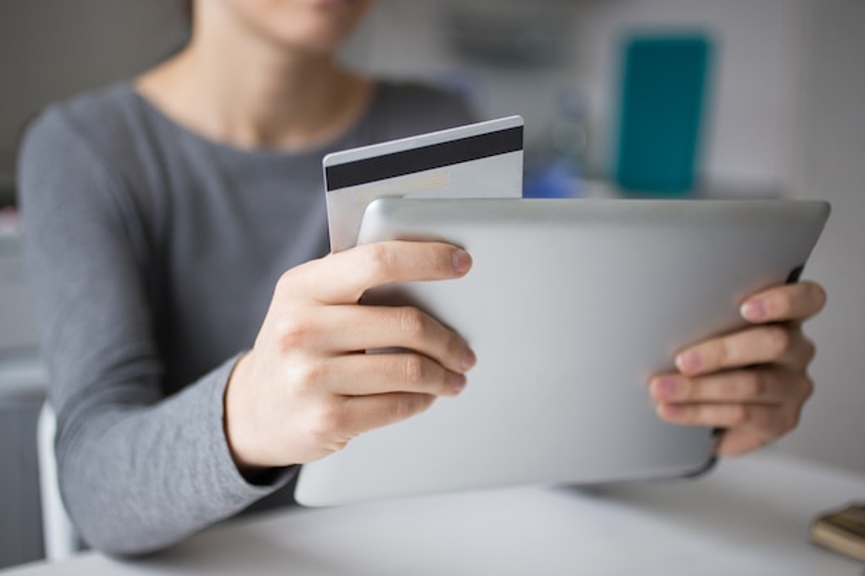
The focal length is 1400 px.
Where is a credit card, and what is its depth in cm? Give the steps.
Location: (423, 171)
Endpoints: (328, 196), (521, 145)
Span in pixels = √((521 − 328)² + (196 − 145)²) = 200 px
Physical span ≈ 9.1 cm
Distance = focal length × physical span ÷ span in pixels = 1400 × 9.1 ÷ 200 = 63.7 cm
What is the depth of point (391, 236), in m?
0.636
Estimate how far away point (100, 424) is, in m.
0.783
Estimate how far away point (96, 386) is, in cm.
80.3
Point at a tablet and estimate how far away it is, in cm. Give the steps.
Location: (565, 336)
Endpoints: (296, 489), (827, 203)
Span in pixels = √((827 − 296)² + (489 − 203)²) = 603 px
Physical span ≈ 30.5 cm
Distance = focal length × physical span ÷ span in pixels = 1400 × 30.5 ÷ 603 = 70.8 cm
